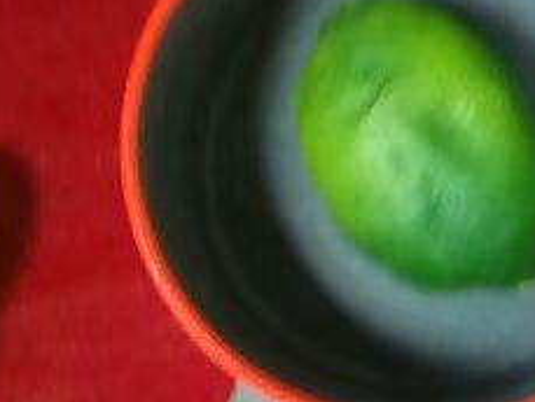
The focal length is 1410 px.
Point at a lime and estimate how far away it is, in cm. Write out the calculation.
Pixel: (433, 167)
Endpoints: (340, 7), (503, 285)
Span in pixels = √((503 − 340)² + (285 − 7)²) = 322 px
True span ≈ 8.3 cm
Depth = focal length × true span / span in pixels = 1410 × 8.3 / 322 = 36.3 cm
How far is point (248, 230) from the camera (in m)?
0.40
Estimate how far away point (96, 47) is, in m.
0.41
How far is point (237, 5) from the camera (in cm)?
38.6
